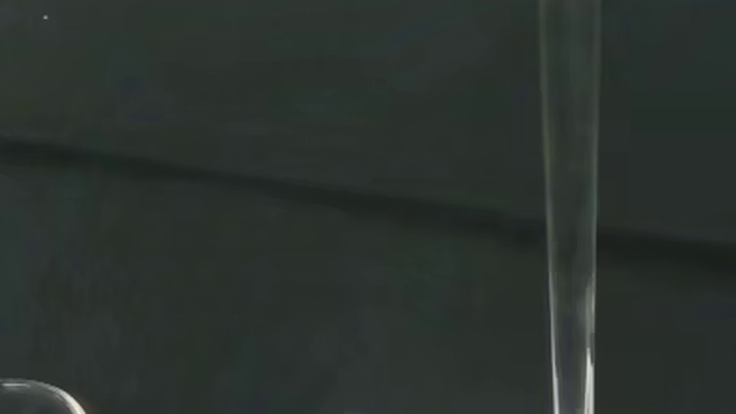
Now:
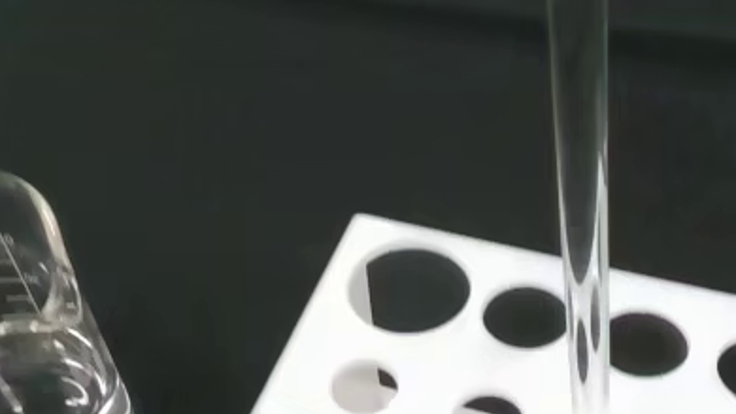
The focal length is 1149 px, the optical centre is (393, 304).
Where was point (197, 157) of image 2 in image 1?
[198, 339]
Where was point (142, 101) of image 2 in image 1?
[149, 286]
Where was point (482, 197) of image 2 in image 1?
[450, 377]
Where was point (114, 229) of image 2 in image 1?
[124, 407]
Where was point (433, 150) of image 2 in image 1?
[406, 333]
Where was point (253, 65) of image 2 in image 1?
[248, 253]
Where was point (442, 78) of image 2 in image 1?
[414, 266]
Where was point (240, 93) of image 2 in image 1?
[236, 279]
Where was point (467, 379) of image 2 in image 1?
out of view
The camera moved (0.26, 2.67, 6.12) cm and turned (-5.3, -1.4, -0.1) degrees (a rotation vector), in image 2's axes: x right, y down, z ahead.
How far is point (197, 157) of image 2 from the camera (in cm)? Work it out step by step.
Same point in image 1: (198, 339)
Lens distortion: small
With the camera's turn undone = (198, 339) rotated by (5.3, 1.4, 0.1) degrees = (227, 232)
Parallax in y = 232 - 157 = 75 px
Pixels from centre = 232 - 304 = -72 px
Depth = (focal length · move down - pixels from centre · move ahead) / parallax = (1149 · 2.67 - (-72) · 6.12) / 75 = (3067.83 - (-440.64)) / 75 = 3508.47 / 75 = 46.8 cm
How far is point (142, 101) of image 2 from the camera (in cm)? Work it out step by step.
Same point in image 1: (149, 286)
Lens distortion: small
With the camera's turn undone = (149, 286) rotated by (5.3, 1.4, 0.1) degrees = (177, 179)
Parallax in y = 179 - 101 = 78 px
Pixels from centre = 179 - 304 = -125 px
Depth = (focal length · move down - pixels from centre · move ahead) / parallax = (1149 · 2.67 - (-125) · 6.12) / 78 = (3067.83 - (-765)) / 78 = 3832.83 / 78 = 49.1 cm
